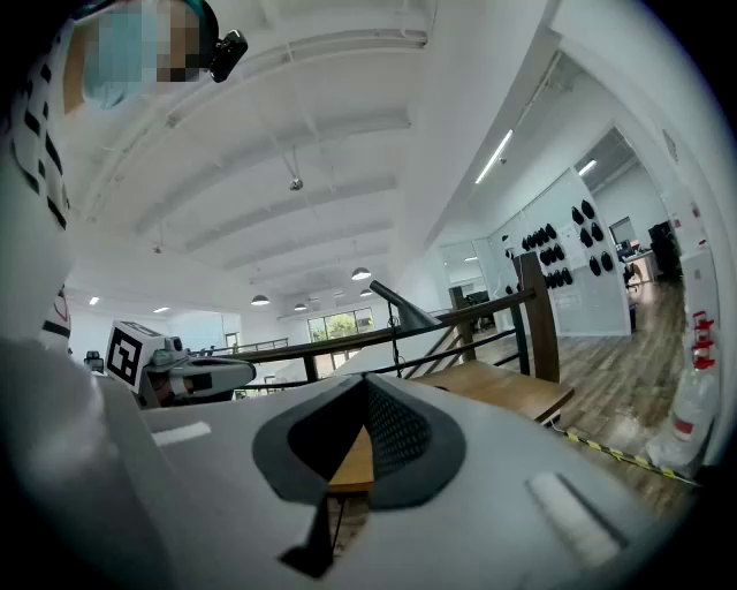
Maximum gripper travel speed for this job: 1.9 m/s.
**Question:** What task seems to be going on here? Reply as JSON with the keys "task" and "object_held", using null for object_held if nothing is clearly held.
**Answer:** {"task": "moving hand-held grippers around near a railing, perhaps to record a demonstration", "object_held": null}

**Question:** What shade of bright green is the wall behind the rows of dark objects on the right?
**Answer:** It's white, not green.

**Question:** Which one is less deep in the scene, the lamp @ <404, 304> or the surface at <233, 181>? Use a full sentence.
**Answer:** Of the lamp @ <404, 304> and the surface at <233, 181>, nearest the camera position is the lamp @ <404, 304>.

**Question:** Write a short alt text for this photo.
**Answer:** A fisheye view from a gripper shows a bright white loft-like room with a dark railing, hanging lamps and a masked person at the upper left.

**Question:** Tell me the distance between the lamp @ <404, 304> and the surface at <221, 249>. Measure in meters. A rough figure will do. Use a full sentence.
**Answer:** The Euclidean distance from the lamp @ <404, 304> to the surface at <221, 249> measures 5.2 metres.

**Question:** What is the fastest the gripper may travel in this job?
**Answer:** The gripper may travel at up to 1.9 m/s.

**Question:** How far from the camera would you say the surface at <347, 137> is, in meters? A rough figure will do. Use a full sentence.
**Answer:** Looking through the camera, the surface at <347, 137> is about 2.0 metres away.

